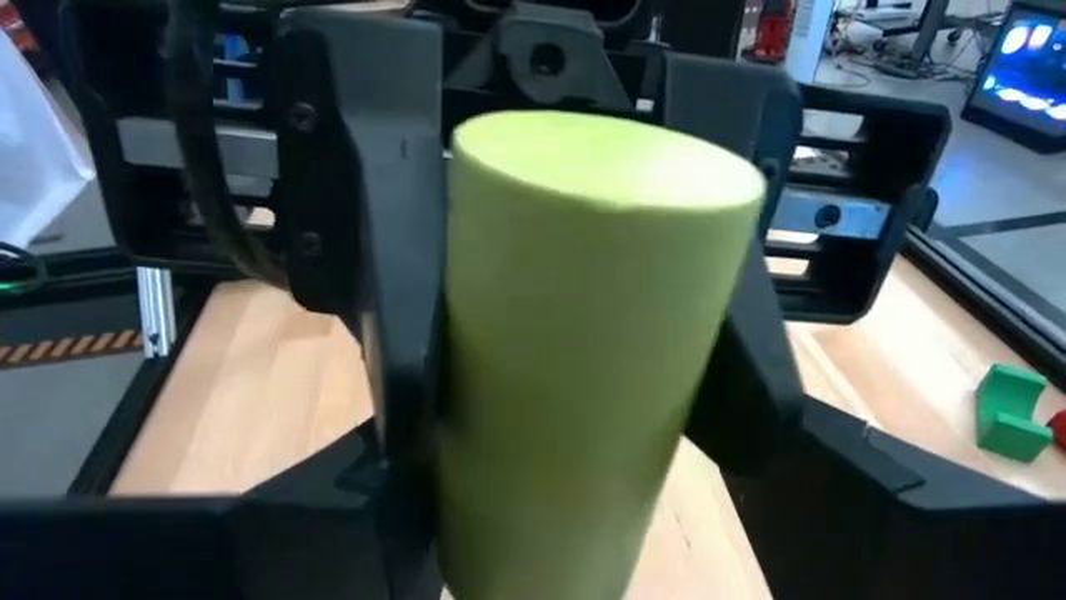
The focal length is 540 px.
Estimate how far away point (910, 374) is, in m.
0.430
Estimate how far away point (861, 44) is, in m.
3.491
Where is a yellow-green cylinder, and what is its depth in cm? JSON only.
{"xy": [605, 205], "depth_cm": 5.0}
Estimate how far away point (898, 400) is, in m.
0.411
